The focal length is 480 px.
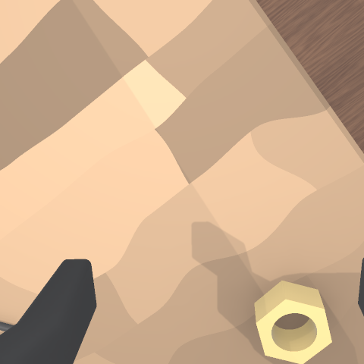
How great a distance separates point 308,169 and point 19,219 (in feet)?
0.362

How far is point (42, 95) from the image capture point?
170mm

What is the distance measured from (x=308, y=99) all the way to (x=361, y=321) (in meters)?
0.092

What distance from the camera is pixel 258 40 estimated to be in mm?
157

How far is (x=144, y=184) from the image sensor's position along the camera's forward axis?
0.177 metres

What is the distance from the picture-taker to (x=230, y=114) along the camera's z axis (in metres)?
0.166

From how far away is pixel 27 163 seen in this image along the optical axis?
0.588 feet

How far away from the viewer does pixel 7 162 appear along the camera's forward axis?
180 millimetres

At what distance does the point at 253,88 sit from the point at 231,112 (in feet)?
0.035

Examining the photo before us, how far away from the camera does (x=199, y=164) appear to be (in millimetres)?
173

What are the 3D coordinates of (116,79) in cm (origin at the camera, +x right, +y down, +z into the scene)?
(-2.2, -3.5, 16.6)

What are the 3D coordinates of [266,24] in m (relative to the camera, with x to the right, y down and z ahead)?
(0.028, -0.052, 0.156)

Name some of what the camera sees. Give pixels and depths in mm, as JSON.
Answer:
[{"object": "nut", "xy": [297, 338], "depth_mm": 185}]

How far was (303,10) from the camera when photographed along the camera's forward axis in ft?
2.348

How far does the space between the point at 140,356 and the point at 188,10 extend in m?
0.139
